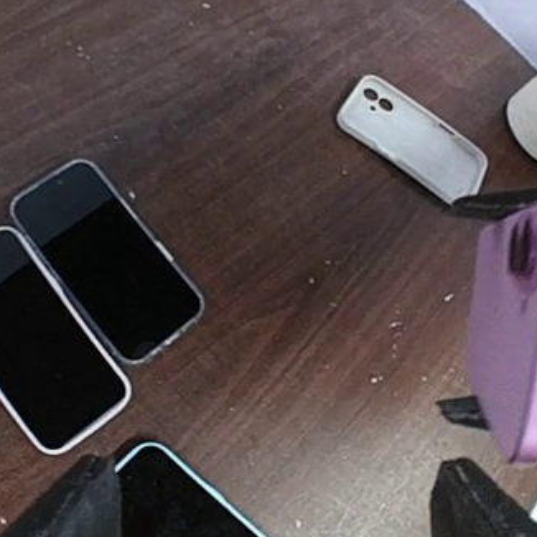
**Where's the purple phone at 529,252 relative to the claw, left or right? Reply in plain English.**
Relative to the end effector, the purple phone at 529,252 falls on the right.

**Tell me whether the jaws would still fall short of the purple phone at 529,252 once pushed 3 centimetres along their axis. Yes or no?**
yes

